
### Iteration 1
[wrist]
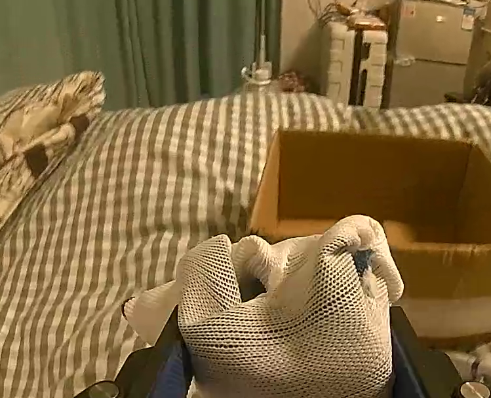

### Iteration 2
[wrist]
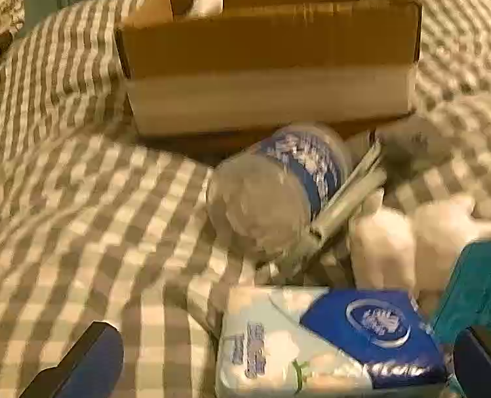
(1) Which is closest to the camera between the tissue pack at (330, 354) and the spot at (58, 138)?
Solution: The tissue pack at (330, 354).
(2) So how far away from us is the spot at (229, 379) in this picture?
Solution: About 0.11 meters.
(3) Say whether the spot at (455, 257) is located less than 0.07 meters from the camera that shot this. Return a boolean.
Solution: False
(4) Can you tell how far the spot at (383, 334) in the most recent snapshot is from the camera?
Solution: About 0.12 meters.
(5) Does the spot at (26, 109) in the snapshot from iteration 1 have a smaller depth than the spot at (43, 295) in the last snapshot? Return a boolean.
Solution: False
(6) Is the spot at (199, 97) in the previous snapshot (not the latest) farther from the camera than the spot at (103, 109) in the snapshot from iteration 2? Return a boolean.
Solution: True
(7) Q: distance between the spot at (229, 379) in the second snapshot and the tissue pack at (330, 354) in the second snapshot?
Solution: About 0.03 meters.
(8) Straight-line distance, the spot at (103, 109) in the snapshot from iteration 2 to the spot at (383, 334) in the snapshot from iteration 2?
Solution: About 0.33 meters.
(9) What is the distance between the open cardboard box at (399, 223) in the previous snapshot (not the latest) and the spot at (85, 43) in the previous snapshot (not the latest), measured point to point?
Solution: About 1.79 meters.
